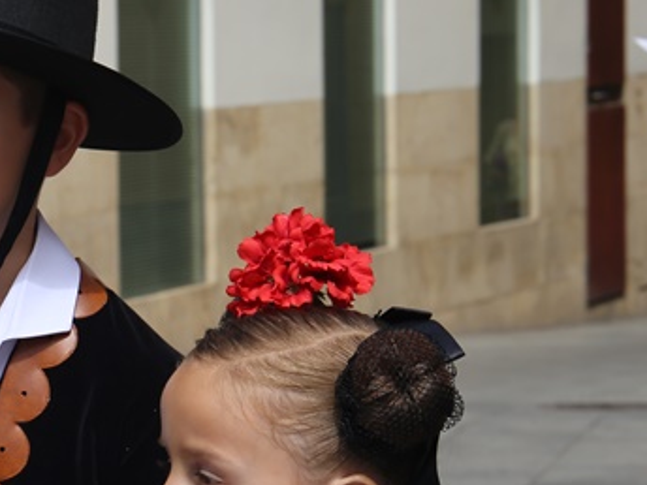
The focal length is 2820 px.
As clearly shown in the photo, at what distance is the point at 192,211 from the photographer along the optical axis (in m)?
15.1

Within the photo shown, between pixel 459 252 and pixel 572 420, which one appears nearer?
pixel 572 420

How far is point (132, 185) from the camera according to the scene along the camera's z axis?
566 inches

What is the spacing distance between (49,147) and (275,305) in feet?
1.35

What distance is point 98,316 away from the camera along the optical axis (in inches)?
117

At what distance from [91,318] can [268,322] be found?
0.38 metres

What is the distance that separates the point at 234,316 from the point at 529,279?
1781 cm

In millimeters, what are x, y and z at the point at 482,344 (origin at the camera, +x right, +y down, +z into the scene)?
(964, 623, 17201)

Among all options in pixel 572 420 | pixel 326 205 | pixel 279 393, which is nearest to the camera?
pixel 279 393

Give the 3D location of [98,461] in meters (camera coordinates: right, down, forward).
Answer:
(-0.23, 0.22, 2.87)

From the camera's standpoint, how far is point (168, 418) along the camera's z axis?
2638 mm

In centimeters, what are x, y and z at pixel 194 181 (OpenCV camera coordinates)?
(-70, -33, 1520)

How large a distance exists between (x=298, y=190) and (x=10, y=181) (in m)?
13.4

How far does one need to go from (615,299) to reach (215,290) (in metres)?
7.90

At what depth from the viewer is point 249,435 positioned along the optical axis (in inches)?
102

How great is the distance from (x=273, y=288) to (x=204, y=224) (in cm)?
1260

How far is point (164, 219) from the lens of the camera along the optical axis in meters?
14.8

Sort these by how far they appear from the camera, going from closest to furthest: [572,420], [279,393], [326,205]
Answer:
[279,393] → [572,420] → [326,205]

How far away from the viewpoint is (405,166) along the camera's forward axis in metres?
18.0

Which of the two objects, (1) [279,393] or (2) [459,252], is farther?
(2) [459,252]

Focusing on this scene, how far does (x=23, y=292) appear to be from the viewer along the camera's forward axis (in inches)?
115

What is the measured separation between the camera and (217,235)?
15.2 m
